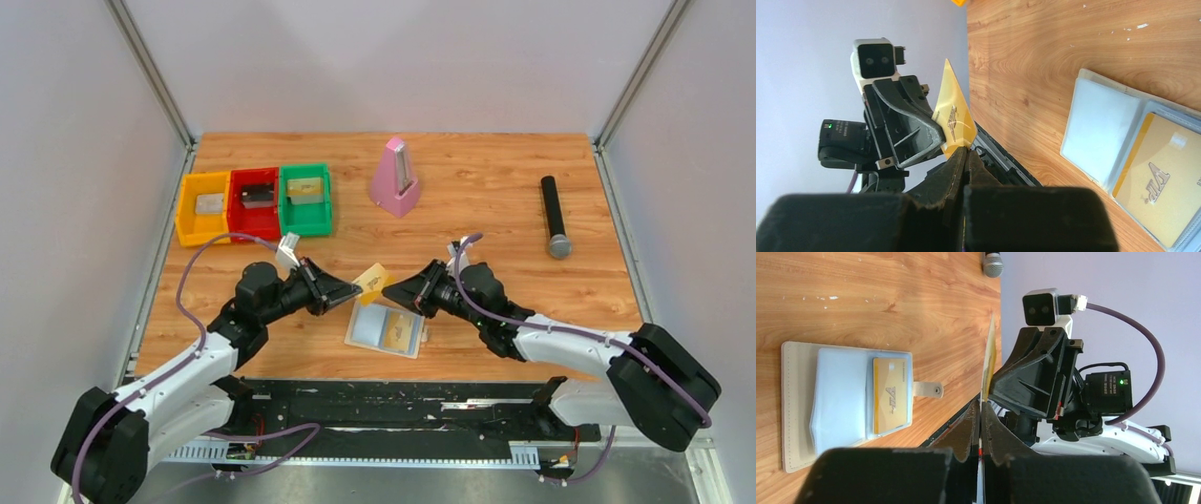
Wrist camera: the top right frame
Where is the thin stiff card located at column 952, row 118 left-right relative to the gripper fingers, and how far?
Left by 10 mm
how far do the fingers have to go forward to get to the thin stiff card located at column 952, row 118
Around 21 mm
